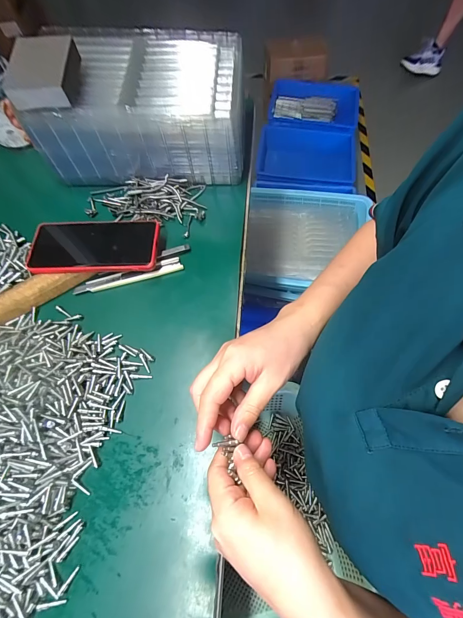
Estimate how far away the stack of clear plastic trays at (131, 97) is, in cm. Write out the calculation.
Endpoints: (18, 113), (244, 113)
Physical span ≈ 33.0 cm
Span in pixels = 244 − 18 = 226 px
Focal length ≈ 300 px
Depth = focal length × physical span ÷ span in pixels = 300 × 33.0 ÷ 226 = 43.8 cm
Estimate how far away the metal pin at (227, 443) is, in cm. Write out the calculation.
Endpoints: (212, 444), (239, 444)
Physical span ≈ 2.3 cm
Span in pixels = 239 − 212 = 27 px
Depth = focal length × physical span ÷ span in pixels = 300 × 2.3 ÷ 27 = 25.6 cm
